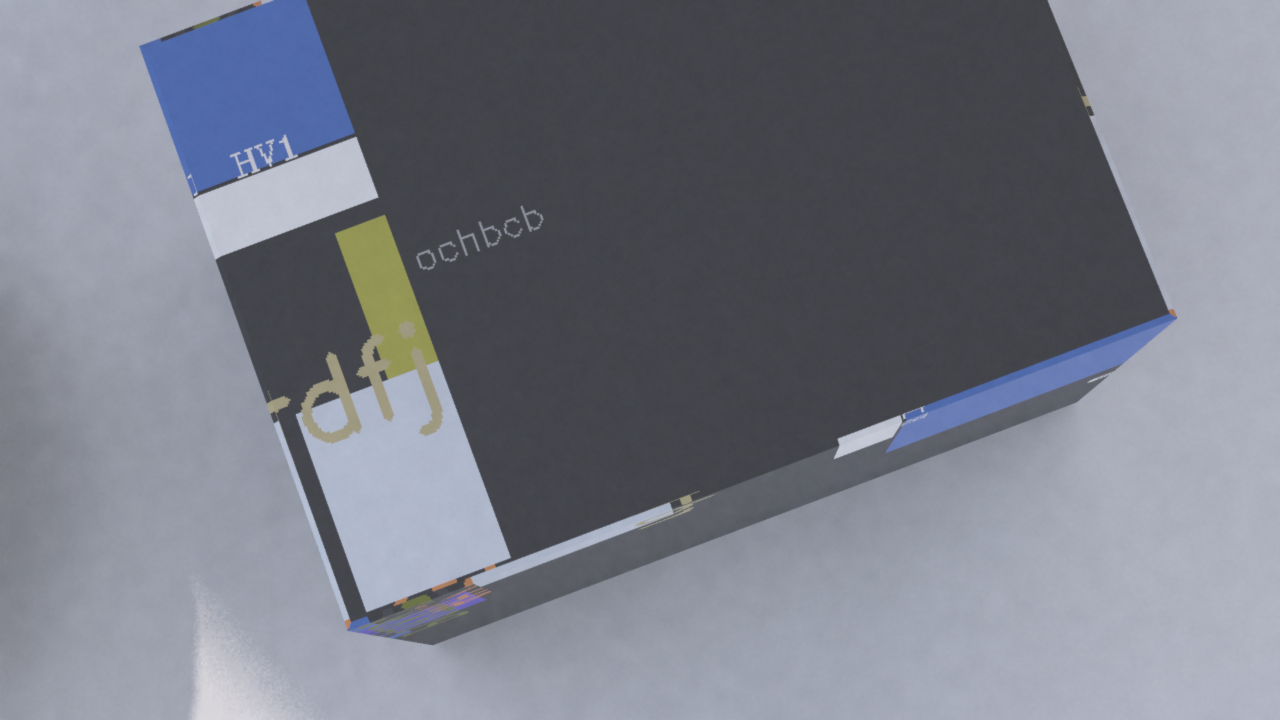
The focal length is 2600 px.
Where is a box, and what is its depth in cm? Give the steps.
Position in the image: (639, 266)
Endpoints: (251, 358), (1068, 53)
Apparent span = √((1068 − 251)² + (358 − 53)²) = 872 px
Actual span ≈ 10.7 cm
Depth = focal length × actual span / apparent span = 2600 × 10.7 / 872 = 31.9 cm
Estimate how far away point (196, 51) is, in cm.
32.3
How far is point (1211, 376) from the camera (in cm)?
40.7
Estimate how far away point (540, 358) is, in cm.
31.6
